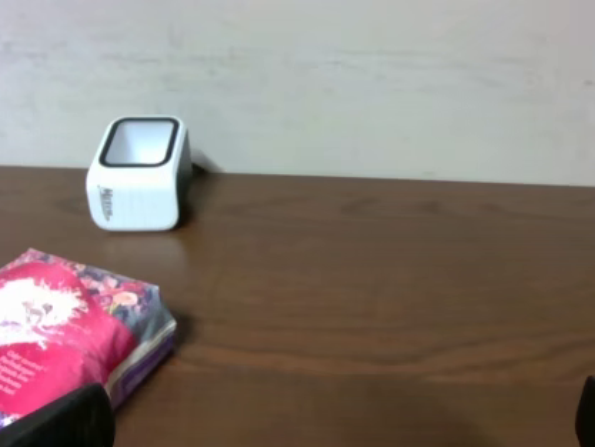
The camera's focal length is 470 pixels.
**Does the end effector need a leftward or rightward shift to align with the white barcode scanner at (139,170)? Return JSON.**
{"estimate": "left"}

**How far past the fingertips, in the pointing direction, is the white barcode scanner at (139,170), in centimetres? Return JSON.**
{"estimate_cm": 37.1}

